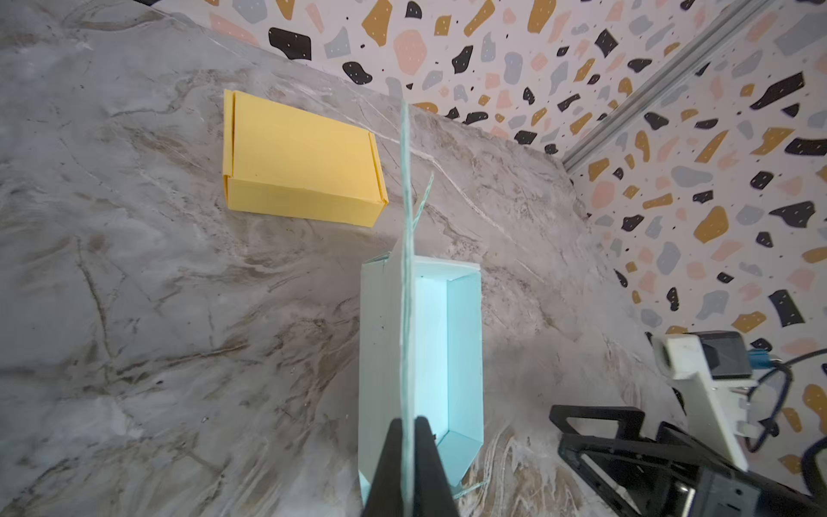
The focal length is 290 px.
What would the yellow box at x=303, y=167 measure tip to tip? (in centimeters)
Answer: Roughly 15.3 centimeters at its longest.
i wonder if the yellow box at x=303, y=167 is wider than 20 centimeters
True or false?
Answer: false
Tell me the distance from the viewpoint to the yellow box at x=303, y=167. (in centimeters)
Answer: It's about 28.2 centimeters away.
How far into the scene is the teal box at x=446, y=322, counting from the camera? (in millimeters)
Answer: It's roughly 281 millimeters from the lens.
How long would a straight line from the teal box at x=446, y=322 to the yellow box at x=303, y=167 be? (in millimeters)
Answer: Somewhere around 197 millimeters.
